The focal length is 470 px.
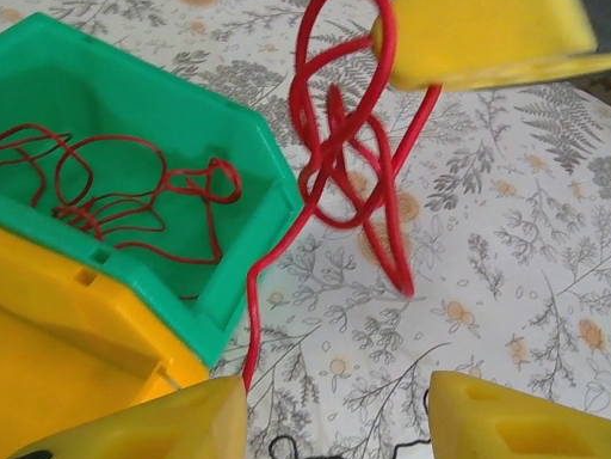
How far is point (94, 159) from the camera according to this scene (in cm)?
30.6

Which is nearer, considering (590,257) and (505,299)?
(505,299)

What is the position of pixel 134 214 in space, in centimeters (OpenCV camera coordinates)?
(-10.4, -0.9, 28.8)

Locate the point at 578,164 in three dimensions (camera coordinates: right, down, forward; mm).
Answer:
(260, -62, 428)

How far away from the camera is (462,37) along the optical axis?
0.291 ft

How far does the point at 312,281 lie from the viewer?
296mm

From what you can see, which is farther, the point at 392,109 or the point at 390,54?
the point at 392,109

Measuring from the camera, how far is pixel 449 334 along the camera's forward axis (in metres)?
0.296

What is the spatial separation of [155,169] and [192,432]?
9.90 inches

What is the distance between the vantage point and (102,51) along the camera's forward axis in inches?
10.22

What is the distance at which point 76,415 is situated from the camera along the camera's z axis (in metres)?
0.225

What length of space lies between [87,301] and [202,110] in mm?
123

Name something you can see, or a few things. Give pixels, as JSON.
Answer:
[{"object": "looped red cable", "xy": [347, 142]}]

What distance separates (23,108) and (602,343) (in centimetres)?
40.1

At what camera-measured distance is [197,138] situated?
10.85 inches

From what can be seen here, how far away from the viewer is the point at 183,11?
42.2cm

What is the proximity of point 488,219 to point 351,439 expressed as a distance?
205 millimetres
